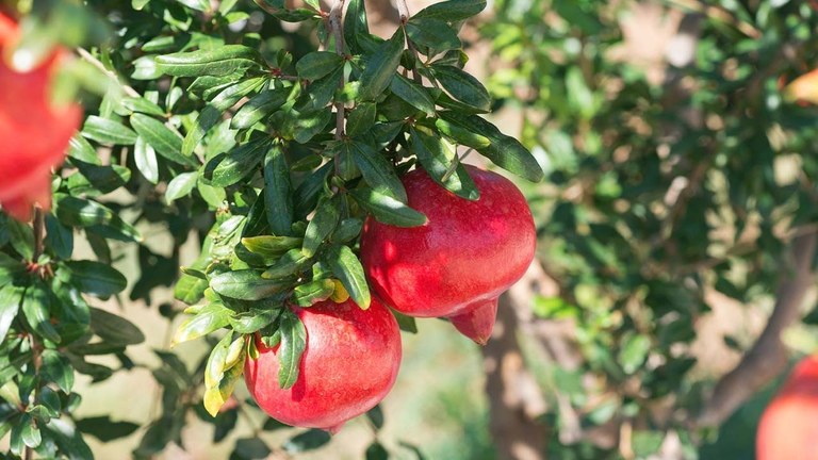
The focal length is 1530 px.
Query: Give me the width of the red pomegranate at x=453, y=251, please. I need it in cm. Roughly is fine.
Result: To fit around the red pomegranate at x=453, y=251, the fingers should spread 9 centimetres.
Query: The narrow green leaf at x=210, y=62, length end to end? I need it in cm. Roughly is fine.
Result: A ruler laid along the narrow green leaf at x=210, y=62 would read about 5 centimetres.
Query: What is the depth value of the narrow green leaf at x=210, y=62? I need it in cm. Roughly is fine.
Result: The narrow green leaf at x=210, y=62 appears at a camera distance of 77 centimetres.
